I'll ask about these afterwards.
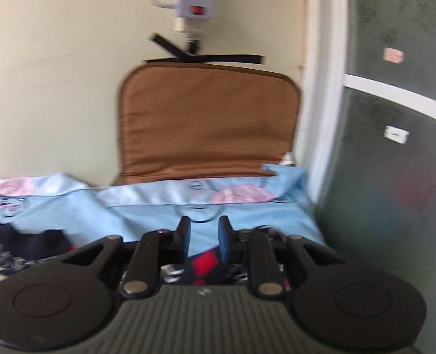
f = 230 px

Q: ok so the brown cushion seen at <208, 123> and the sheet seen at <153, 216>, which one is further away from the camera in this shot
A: the brown cushion
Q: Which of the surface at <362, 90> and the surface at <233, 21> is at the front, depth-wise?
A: the surface at <362, 90>
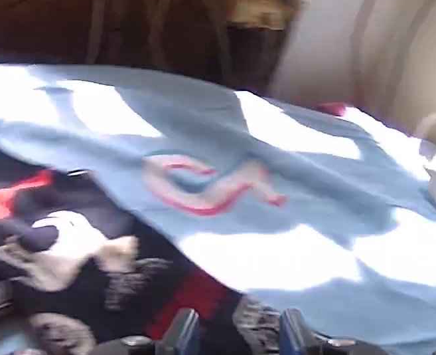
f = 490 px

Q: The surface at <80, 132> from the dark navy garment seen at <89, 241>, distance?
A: 13.1cm
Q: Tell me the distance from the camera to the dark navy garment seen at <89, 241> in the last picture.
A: 29.4cm
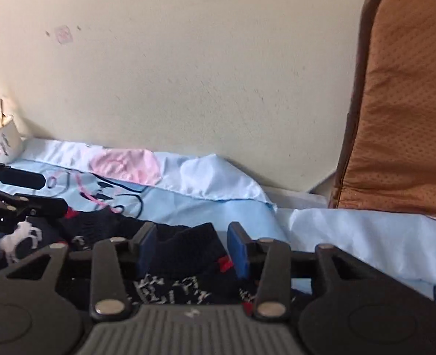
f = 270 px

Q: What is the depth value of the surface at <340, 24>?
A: 18.5cm
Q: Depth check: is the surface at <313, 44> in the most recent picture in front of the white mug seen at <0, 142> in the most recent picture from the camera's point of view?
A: yep
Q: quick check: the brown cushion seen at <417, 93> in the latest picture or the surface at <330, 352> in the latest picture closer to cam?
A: the surface at <330, 352> in the latest picture
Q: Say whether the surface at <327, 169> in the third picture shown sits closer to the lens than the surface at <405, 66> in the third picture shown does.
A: nope
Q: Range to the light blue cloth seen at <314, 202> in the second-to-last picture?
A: 41.7cm
